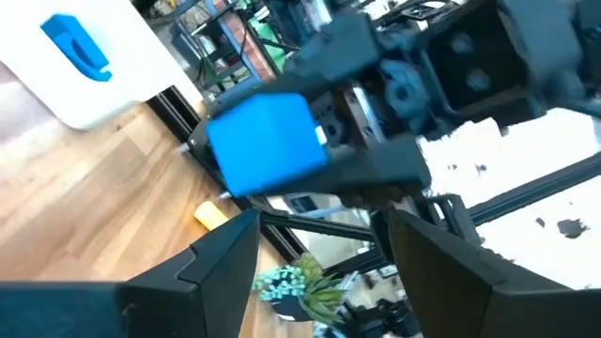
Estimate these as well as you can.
**Nudging the yellow block located at (209, 215) sideways with fingers on its right side in the camera's view: away from the gripper or toward the gripper?**
away from the gripper

**Which statement about distance from the camera is true: the yellow block located at (209, 215) is nearer or the blue block located at (268, 149) is nearer?**
the blue block is nearer

**To bring the yellow block located at (209, 215) and the gripper together by moving only the gripper, which way should it go in the camera view: right or left?**
left

**If you swept your eyes up from the bottom edge of the picture, which of the yellow block located at (209, 215) or the blue block located at (268, 149) would you come to first?**
the yellow block

**Turn the image a quarter turn counterclockwise. Which of the blue block located at (268, 149) or the yellow block located at (209, 215) would then be further left?**
the blue block

